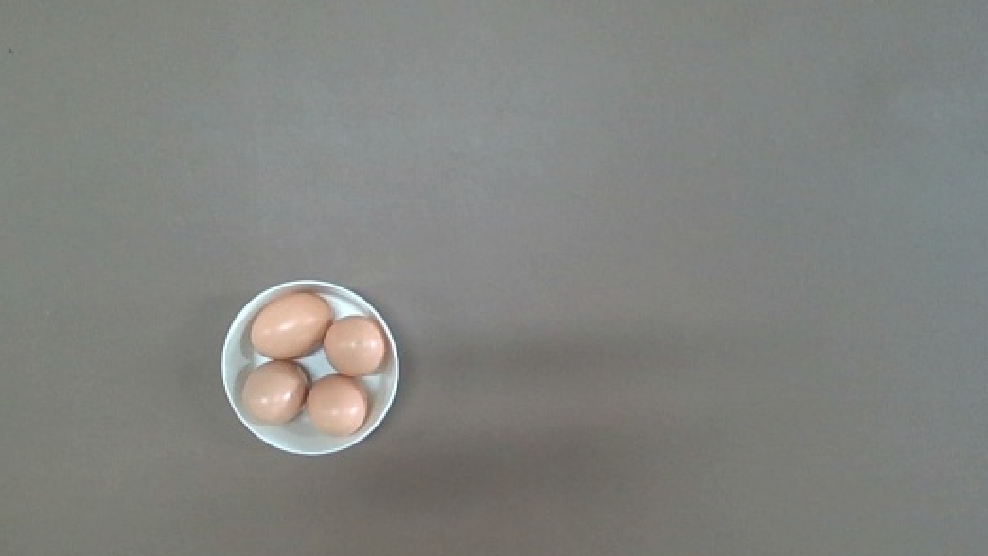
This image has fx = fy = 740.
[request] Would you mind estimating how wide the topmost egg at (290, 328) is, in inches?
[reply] That'd be about 1.6 inches.
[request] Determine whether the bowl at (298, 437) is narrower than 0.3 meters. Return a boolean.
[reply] true
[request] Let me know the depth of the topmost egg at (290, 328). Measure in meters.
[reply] I'd estimate 0.495 meters.
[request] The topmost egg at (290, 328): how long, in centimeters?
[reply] About 5.8 centimeters.
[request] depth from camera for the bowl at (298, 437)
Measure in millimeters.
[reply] Looks like 506 millimeters.
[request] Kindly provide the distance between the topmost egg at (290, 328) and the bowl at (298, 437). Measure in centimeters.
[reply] roughly 7.6 centimeters
